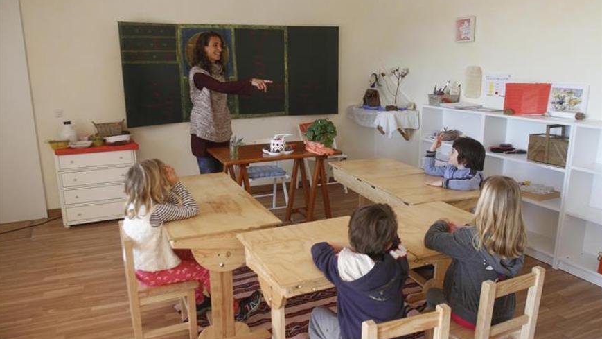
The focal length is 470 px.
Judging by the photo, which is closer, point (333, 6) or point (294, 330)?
point (294, 330)

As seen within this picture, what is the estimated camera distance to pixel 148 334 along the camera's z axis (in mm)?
2525

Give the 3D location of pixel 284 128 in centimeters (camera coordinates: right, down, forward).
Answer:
(-20, -50, 579)

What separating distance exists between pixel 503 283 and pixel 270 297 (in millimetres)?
911

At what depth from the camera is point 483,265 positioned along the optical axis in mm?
1942

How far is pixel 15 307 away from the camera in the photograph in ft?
10.3

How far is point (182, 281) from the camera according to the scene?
8.11 ft

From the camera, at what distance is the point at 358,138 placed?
20.3 ft

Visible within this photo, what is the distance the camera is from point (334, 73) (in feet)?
19.2

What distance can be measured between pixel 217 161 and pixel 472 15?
2.77 metres

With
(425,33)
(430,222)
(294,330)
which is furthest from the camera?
(425,33)

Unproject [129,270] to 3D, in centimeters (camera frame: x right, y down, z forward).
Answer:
(-81, 47, 224)

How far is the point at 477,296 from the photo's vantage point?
6.48 feet

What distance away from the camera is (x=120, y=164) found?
183 inches

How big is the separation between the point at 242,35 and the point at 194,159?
150cm

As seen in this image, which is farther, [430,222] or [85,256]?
[85,256]

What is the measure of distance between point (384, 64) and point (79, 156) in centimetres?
365

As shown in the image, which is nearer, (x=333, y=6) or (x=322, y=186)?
(x=322, y=186)

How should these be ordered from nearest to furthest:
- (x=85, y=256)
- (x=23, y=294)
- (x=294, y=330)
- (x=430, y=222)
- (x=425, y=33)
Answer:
(x=430, y=222)
(x=294, y=330)
(x=23, y=294)
(x=85, y=256)
(x=425, y=33)

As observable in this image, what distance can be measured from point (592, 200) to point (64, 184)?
4508 millimetres

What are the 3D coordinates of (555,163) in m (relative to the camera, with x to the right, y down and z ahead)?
(1.92, -0.04, 3.58)

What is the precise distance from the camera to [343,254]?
177cm

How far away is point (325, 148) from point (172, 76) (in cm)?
203
